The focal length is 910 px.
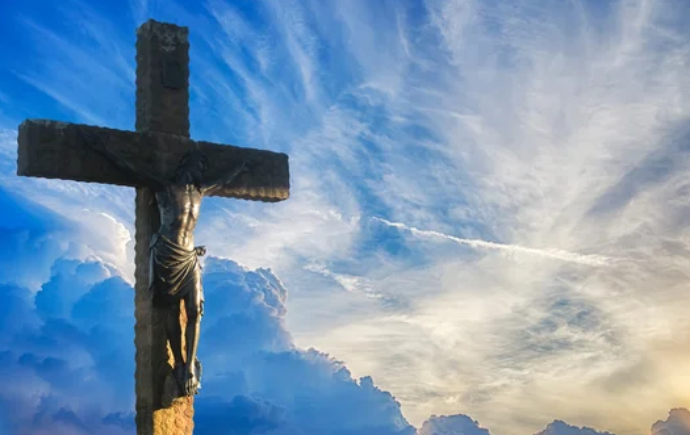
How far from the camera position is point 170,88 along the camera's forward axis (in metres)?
10.4

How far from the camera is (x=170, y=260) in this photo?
9.33 m

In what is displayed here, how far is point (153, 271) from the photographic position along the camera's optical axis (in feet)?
30.6

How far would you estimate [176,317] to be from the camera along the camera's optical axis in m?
9.52

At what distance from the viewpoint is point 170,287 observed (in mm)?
9357

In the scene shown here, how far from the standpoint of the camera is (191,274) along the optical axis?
31.0 ft

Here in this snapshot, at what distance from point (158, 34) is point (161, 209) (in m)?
2.16

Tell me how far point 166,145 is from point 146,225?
3.10 ft

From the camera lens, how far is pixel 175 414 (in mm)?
9440

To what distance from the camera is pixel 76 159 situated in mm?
9538

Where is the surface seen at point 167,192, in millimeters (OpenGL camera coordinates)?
(-1907, 268, -9725)

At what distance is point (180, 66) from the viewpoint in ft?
34.4

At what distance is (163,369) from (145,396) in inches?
12.8

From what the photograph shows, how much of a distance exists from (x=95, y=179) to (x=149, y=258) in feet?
3.42

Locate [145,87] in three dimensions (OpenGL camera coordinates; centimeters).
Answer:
(-227, 148, -1030)

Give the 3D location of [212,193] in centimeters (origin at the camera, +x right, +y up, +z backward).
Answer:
(-151, 27, -1028)

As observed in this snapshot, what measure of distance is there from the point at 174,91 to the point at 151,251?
2061mm

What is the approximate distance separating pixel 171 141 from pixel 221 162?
2.36ft
